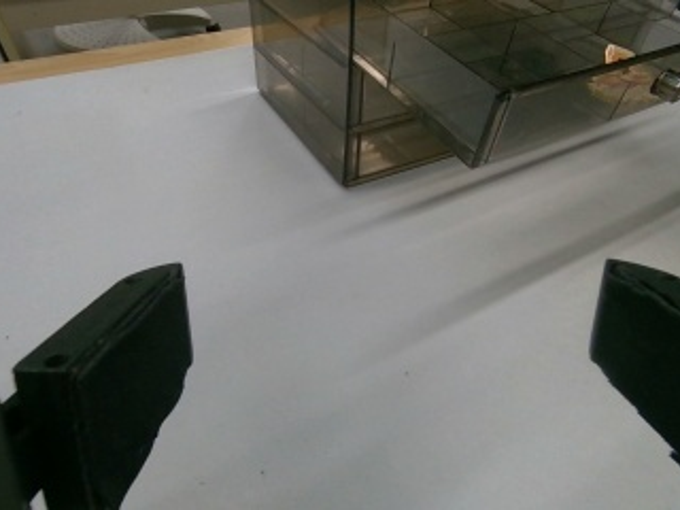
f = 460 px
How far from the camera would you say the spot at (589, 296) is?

~21.7 cm

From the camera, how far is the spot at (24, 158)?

~27.7 cm

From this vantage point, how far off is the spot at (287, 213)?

~25.1 cm

